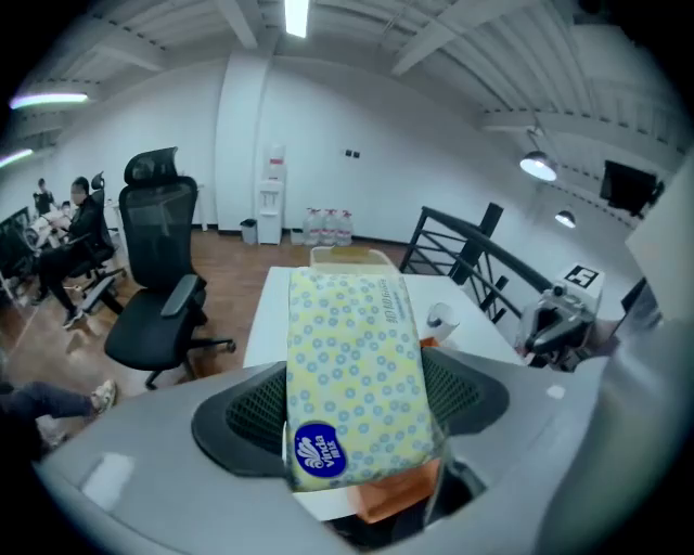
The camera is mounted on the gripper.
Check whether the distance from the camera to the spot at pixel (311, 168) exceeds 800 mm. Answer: yes
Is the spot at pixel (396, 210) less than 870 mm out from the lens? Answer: no
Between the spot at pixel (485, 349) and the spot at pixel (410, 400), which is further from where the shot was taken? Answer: the spot at pixel (485, 349)
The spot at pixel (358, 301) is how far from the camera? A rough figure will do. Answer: 85 mm
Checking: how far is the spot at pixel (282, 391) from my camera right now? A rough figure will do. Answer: 67 mm
